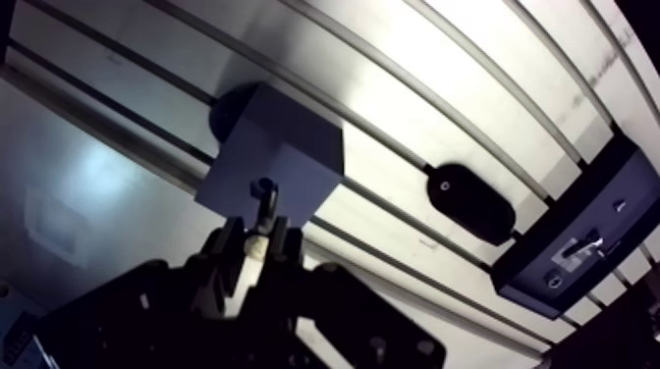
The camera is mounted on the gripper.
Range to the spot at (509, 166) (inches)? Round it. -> The depth is 12 inches.
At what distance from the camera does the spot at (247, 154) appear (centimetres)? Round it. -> Approximately 23 centimetres.
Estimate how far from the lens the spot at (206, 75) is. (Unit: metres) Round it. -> The camera is 0.27 metres from the spot at (206, 75).
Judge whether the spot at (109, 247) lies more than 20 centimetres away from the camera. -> Yep.
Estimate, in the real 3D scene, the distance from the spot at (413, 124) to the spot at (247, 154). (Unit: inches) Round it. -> That's roughly 5 inches.
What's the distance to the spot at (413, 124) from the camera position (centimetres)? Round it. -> 29 centimetres from the camera.
